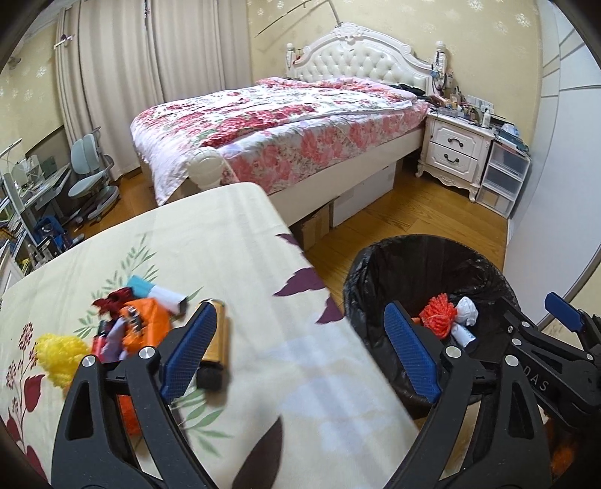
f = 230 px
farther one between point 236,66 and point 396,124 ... point 236,66
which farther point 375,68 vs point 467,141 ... point 375,68
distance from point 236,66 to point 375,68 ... 1.84 metres
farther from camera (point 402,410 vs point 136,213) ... point 136,213
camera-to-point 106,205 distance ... 1.59 metres
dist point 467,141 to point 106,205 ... 3.03 metres
